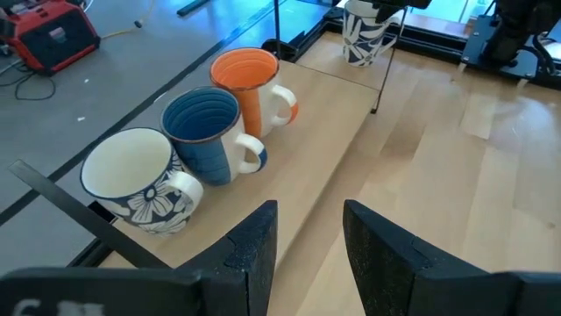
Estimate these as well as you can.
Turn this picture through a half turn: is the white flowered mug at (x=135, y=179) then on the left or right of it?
Right.

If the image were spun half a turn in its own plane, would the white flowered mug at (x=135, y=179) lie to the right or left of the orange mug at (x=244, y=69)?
Right.

